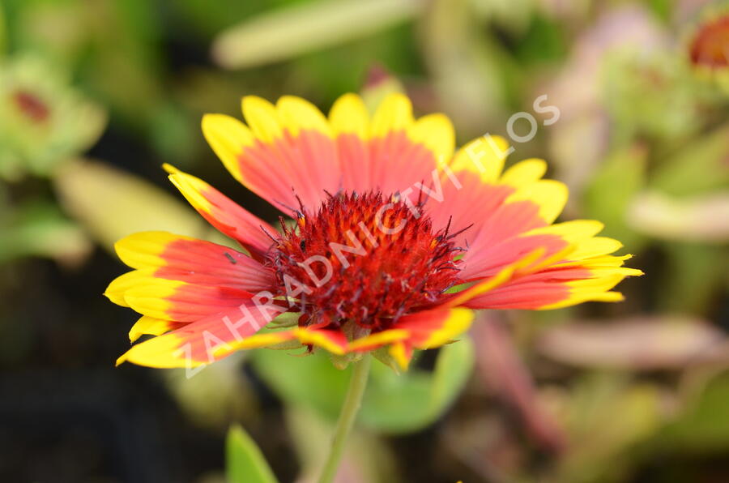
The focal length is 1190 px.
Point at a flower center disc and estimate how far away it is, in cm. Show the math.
Position in the image: (363, 260)
Edge pixels: (269, 263), (460, 250)
Size in the image = √((460 - 269)² + (263 - 250)²) = 191 px
Real size ≈ 2.6 cm
Depth = focal length · real size / size in the image = 1190 · 2.6 / 191 = 16.2 cm
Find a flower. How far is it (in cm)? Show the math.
Position in the image: (356, 240)
Edge pixels: (125, 260), (599, 224)
Size in the image = √((599 - 125)² + (260 - 224)²) = 475 px
Real size ≈ 6.5 cm
Depth = focal length · real size / size in the image = 1190 · 6.5 / 475 = 16.3 cm
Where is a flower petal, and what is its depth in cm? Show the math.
Position in the image: (192, 261)
Edge pixels: (114, 246), (273, 279)
Size in the image = √((273 - 114)² + (279 - 246)²) = 162 px
Real size ≈ 2.2 cm
Depth = focal length · real size / size in the image = 1190 · 2.2 / 162 = 16.2 cm
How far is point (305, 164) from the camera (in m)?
0.177
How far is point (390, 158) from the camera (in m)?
0.180
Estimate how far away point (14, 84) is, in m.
0.240
